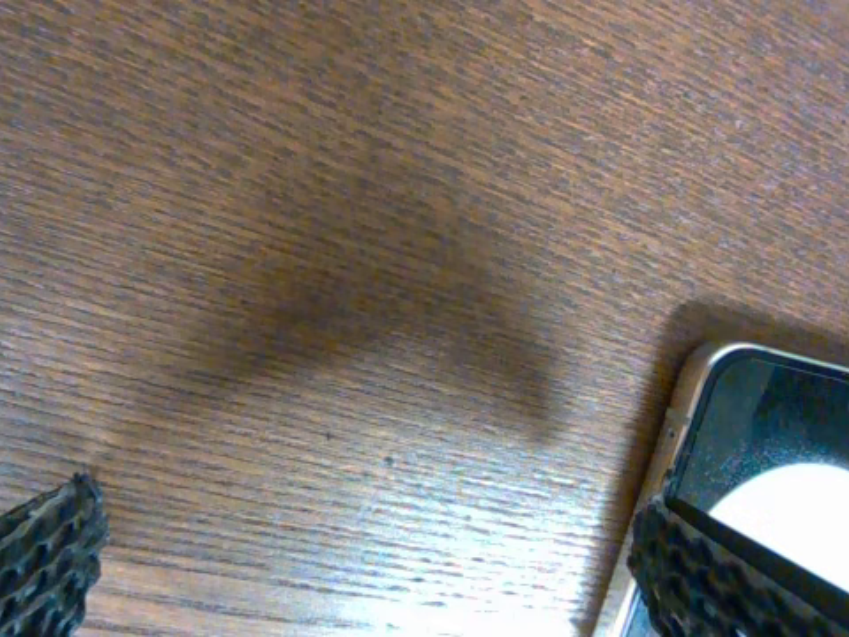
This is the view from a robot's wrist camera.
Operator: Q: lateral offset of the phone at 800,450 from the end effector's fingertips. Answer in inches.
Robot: Right 4 in
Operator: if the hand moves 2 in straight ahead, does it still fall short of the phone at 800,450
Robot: No
